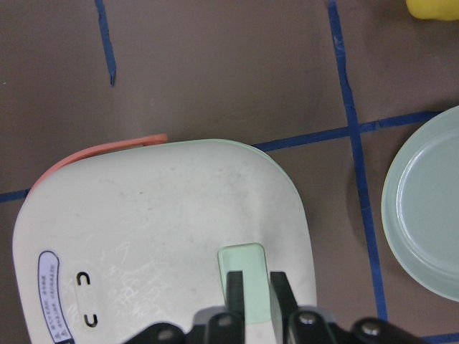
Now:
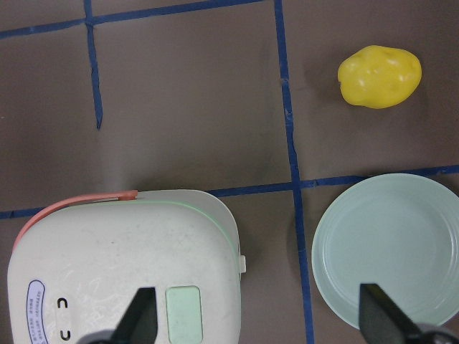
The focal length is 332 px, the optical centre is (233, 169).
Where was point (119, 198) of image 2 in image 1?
[144, 144]
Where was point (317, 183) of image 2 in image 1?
[380, 125]
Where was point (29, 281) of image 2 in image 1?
[38, 253]
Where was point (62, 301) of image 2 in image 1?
[82, 276]
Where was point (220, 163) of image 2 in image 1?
[259, 111]
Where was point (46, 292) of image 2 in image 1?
[61, 266]
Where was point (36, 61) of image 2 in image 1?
[35, 14]
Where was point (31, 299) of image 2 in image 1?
[43, 277]
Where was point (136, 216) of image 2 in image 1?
[169, 157]
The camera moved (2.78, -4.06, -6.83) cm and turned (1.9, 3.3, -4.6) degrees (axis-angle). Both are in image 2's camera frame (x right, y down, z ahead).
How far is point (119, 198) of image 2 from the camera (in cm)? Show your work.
Match in image 1: (144, 144)
Lens distortion: small
Without the rotation = (144, 144) rotated by (-1.9, -3.3, 4.6) degrees = (125, 147)
Disparity in y = 147 - 198 = -51 px
Pixels from centre = 147 - 169 = -22 px
Depth = (focal length × move down - pixels from centre × move ahead) / disparity = (332 × (-4.06) - (-22) × (-6.83)) / (-51) = (-1347.92 - 150.26) / (-51) = -1498.18 / (-51) = 29.4 cm
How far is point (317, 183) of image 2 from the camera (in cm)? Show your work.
Match in image 1: (380, 125)
Lens distortion: small
Without the rotation = (380, 125) rotated by (-1.9, -3.3, 4.6) degrees = (360, 148)
Disparity in x = 360 - 317 = 43 px
Pixels from centre = 360 - 233 = 127 px
Depth = (focal length × move right - pixels from centre × move ahead) / disparity = (332 × 2.78 - 127 × (-6.83)) / 43 = (922.96 - (-867.41)) / 43 = 1790.37 / 43 = 41.6 cm
